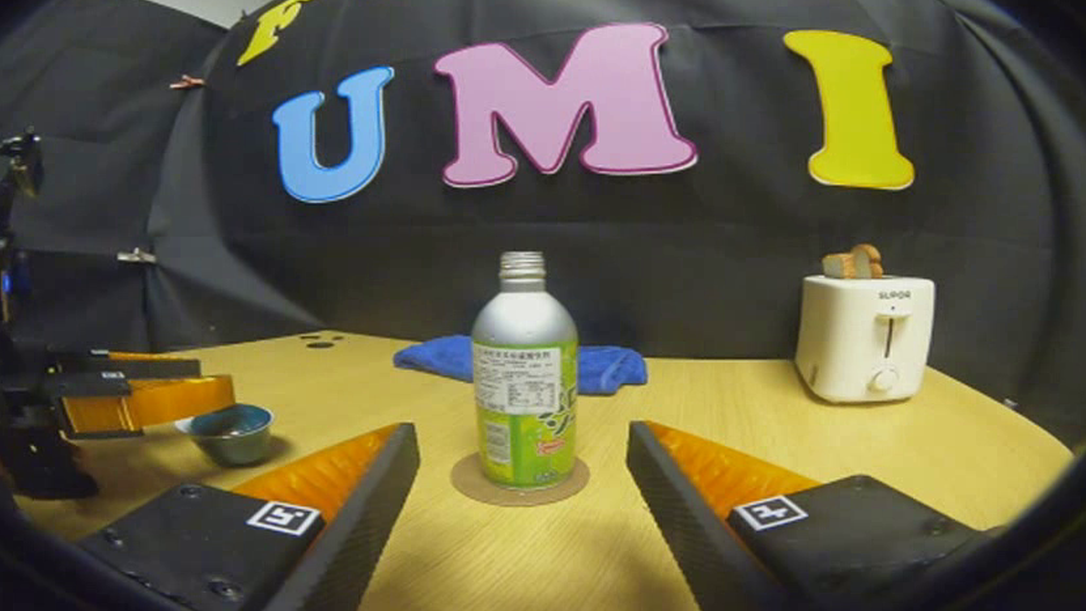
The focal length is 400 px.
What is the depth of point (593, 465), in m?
0.260
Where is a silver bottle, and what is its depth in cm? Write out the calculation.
Location: (524, 335)
Edges: (474, 370), (576, 370)
Size in pixels = 576 − 474 = 102 px
True size ≈ 5.8 cm
Distance = focal length × true size / size in pixels = 400 × 5.8 / 102 = 22.7 cm
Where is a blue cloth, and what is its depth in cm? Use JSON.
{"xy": [611, 364], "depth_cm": 45.5}
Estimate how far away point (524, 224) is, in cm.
54.8
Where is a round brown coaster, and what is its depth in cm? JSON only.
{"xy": [471, 482], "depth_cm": 23.8}
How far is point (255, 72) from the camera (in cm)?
52.7
